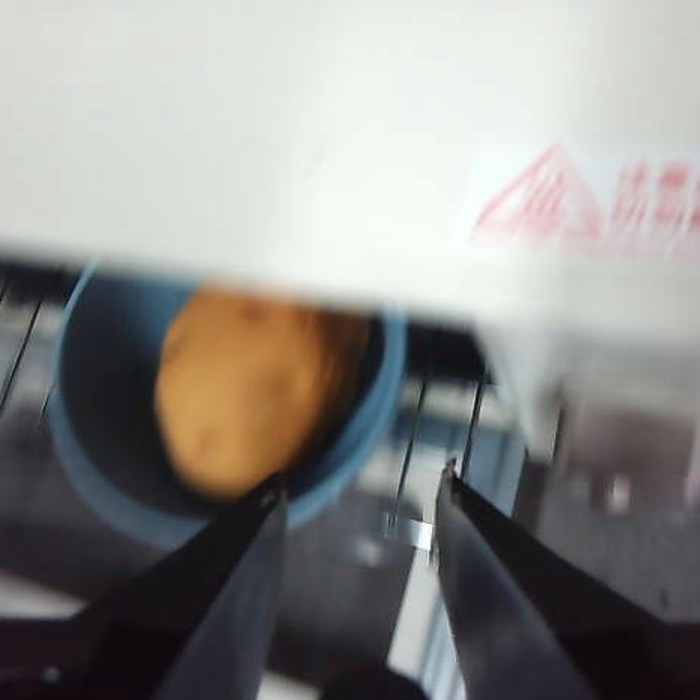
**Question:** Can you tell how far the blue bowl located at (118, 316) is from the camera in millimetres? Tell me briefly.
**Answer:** Roughly 253 mm from the viewpoint.

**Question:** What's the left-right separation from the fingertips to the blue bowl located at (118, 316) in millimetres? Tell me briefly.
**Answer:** About 91 mm left.

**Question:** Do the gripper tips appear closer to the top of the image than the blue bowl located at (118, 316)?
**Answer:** No.

